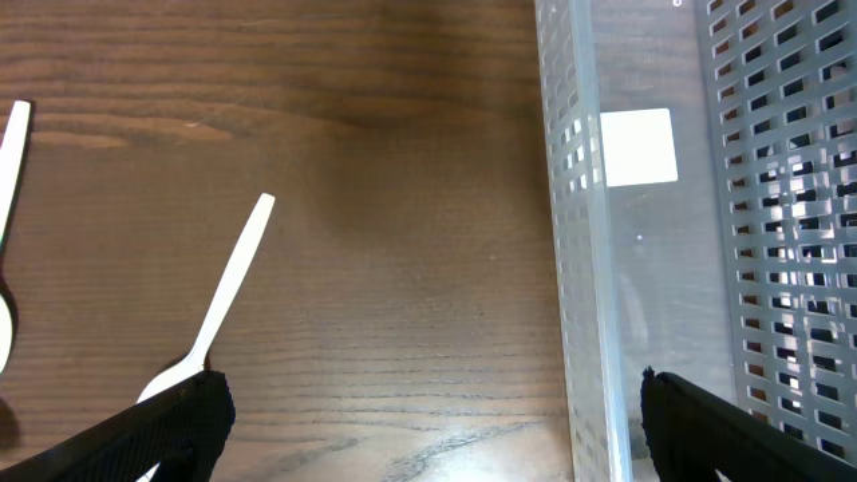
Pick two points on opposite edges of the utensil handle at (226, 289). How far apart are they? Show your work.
True size ≈ 10.6 cm
Opposite edges: (195, 362), (269, 194)
Apparent size = √((269 − 195)² + (362 − 194)²) = 184 px
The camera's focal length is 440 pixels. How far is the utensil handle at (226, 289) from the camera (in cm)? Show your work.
Distance from the camera = focal length × true size / apparent size = 440 × 10.6 / 184 = 25.3 cm
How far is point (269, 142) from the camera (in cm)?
25.8
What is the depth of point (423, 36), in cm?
26.5
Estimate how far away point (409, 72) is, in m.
0.264
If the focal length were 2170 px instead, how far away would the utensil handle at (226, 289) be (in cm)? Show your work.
Distance from the camera = focal length × true size / apparent size = 2170 × 10.6 / 184 = 125.0 cm
